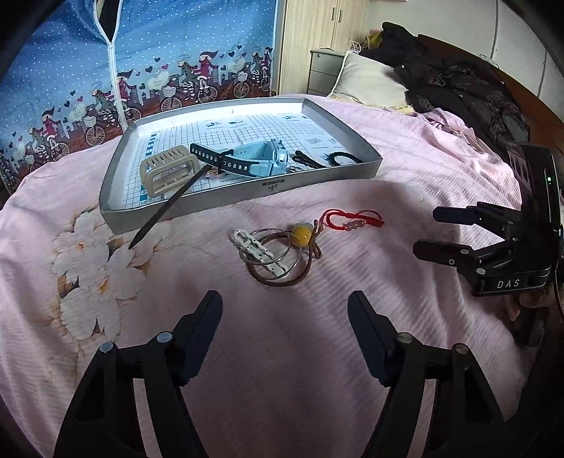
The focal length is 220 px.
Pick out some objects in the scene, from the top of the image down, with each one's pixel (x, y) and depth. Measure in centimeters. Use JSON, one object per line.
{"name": "gray bedside cabinet", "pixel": [326, 65], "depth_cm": 91.2}
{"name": "white pillow", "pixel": [364, 80], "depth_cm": 65.9}
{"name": "gray tray", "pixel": [301, 124], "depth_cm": 36.0}
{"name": "black hair clip", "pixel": [300, 158], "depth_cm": 27.7}
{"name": "light blue watch", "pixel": [265, 159], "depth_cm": 24.0}
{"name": "beige plastic hair clip", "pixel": [160, 173], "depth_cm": 18.1}
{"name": "red string bracelet", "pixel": [360, 220], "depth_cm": 21.9}
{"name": "brown cord bracelet", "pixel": [314, 251], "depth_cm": 18.8}

